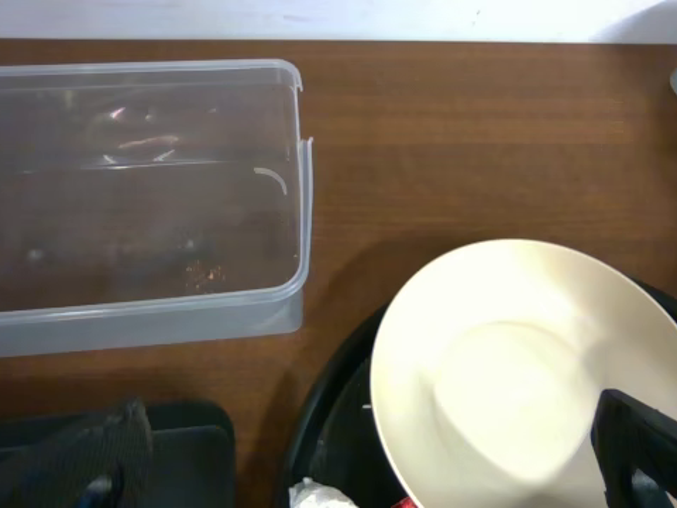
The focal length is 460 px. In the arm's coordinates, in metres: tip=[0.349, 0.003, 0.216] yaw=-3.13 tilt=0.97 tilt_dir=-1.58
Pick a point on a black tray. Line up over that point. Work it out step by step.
Black tray: pixel (334, 453)
Going straight down, the gripper lands at: (359, 483)
Error right in the image ≈ -0.016 m
Error up in the image ≈ 0.017 m
Image right, in the arm's axes = (cos(yaw), sin(yaw)) = (cos(-3.13), sin(-3.13)) = (-1.000, -0.012)
Image up, in the arm's axes = (-sin(yaw), cos(yaw)) = (0.012, -1.000)
Move = error right × image right + error up × image up = -0.016 × (-1.000, -0.012) + 0.017 × (0.012, -1.000) = (0.016, -0.017) m
New position = tip + move = (0.349, 0.003) + (0.016, -0.017) = (0.365, -0.014) m
Distance to move = √(0.016² + (-0.017)²) = 0.023 m
Lined up already (within 0.02 m)? 0.023 ≥ 0.02, so no
